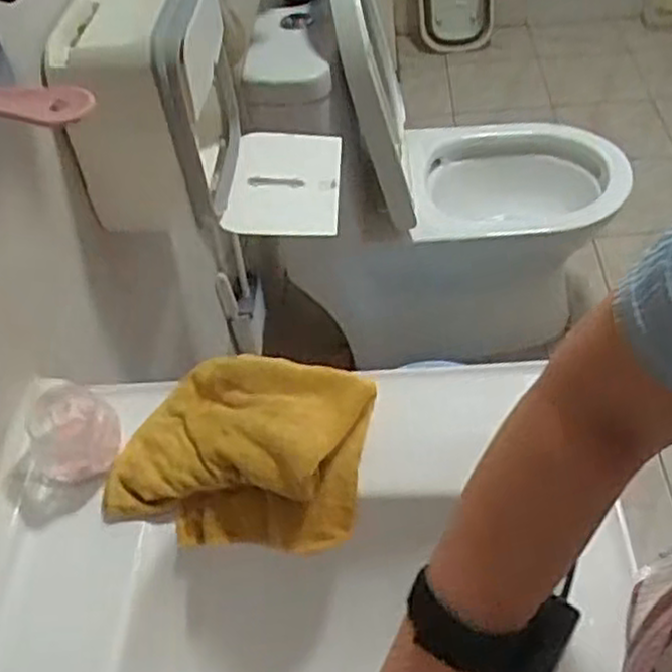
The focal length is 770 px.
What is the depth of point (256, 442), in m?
0.579
